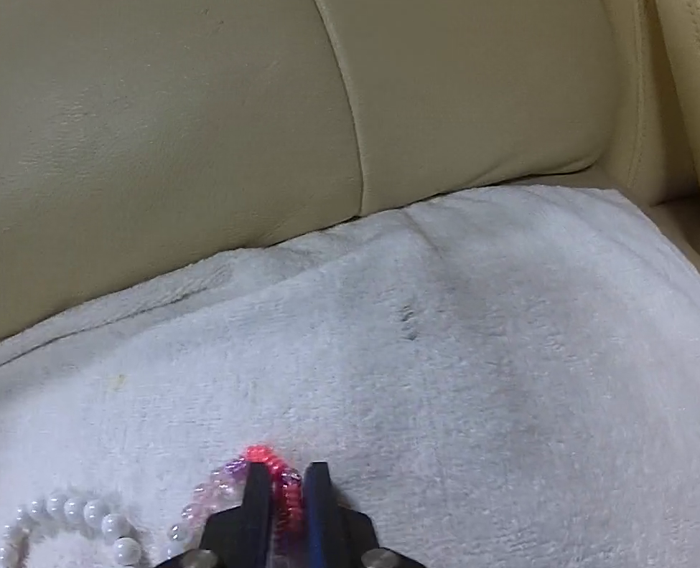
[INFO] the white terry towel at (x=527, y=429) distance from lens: 12.3 centimetres.
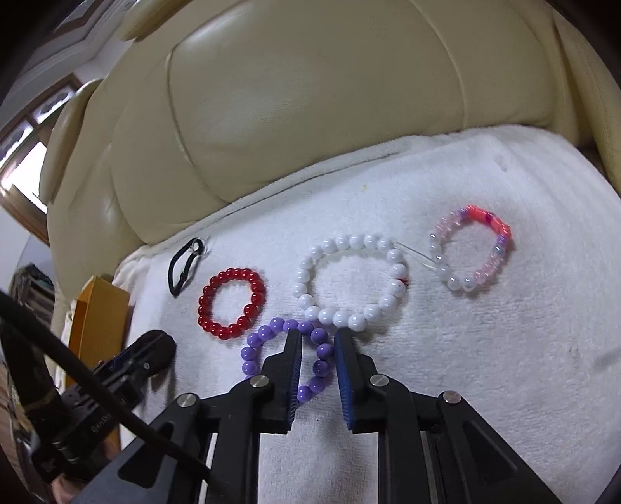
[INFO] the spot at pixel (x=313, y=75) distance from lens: 15.3 centimetres.
